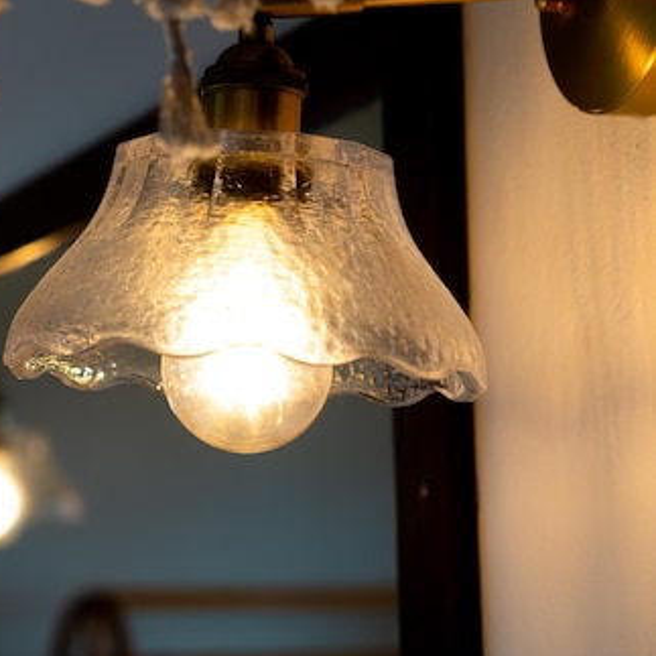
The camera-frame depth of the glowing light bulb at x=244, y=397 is 37.5 inches.
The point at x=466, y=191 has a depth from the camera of 45.2 inches.
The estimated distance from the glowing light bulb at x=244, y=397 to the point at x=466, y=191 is 9.3 inches.
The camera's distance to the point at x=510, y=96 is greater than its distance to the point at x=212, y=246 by 7.3 inches.
